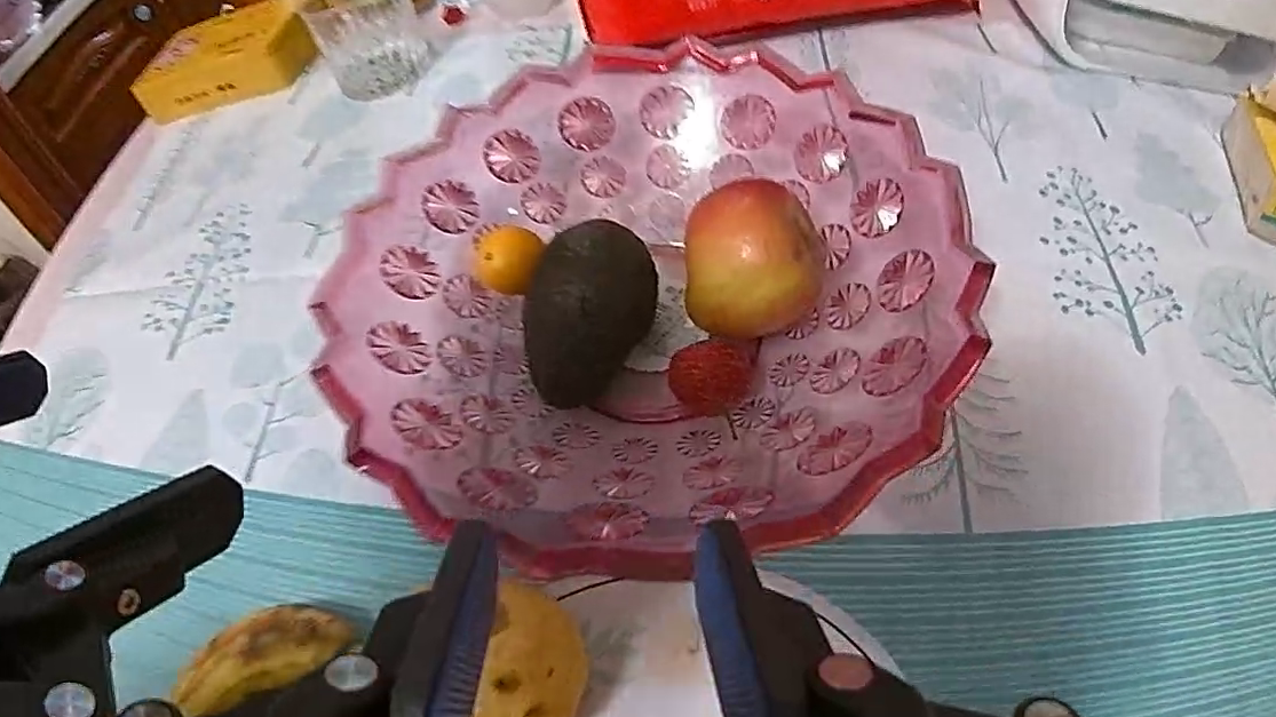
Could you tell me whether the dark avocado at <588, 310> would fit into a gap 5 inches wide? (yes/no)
Yes

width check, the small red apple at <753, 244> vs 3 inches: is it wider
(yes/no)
No

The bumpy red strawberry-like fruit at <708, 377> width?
Approximately 1.3 inches

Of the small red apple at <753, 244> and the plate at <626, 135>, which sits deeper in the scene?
The plate

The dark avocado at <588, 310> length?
Approximately 3.0 inches

